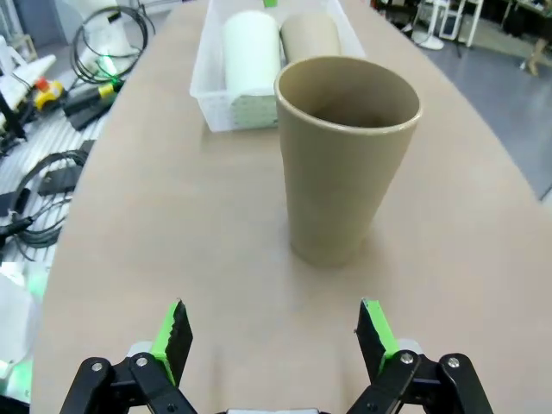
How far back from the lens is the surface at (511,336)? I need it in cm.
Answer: 22.0 centimeters
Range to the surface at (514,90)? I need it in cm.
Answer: 220.4 centimeters
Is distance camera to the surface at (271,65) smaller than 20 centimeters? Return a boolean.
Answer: False
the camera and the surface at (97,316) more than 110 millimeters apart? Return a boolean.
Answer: True
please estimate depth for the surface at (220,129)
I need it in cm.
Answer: 38.8 centimeters
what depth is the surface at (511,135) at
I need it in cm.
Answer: 176.8 centimeters
